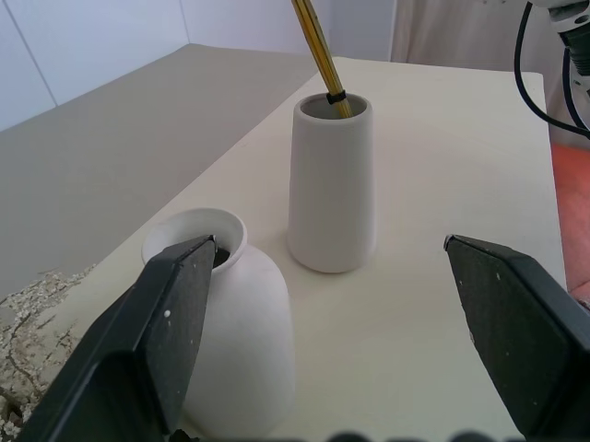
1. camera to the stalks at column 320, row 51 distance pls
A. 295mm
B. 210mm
B
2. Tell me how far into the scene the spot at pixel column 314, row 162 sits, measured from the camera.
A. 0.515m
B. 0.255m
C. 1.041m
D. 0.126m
B
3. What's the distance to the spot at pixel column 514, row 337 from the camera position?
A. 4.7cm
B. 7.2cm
B
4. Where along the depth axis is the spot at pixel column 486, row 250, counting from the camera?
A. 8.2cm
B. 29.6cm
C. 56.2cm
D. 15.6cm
A
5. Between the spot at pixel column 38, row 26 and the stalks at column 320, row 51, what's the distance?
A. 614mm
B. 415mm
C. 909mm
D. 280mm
A
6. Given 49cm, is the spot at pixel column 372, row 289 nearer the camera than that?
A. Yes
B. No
A
